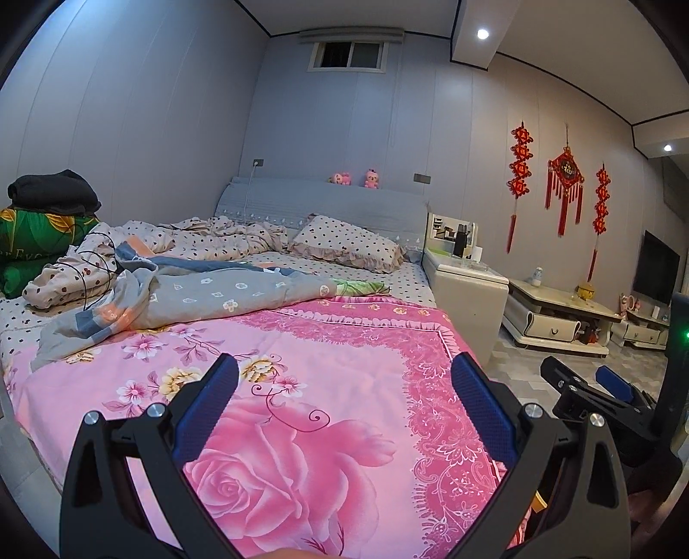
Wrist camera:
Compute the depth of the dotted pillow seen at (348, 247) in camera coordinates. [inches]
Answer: ~71.6in.
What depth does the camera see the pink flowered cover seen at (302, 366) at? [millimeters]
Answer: ~524mm.
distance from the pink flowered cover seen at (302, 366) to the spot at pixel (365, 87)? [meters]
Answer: ~2.746m.
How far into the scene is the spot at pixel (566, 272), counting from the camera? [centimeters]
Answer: ~216.2cm.
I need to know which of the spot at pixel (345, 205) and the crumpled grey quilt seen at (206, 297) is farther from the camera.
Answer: The spot at pixel (345, 205).
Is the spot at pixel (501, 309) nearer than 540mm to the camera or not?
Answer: No.
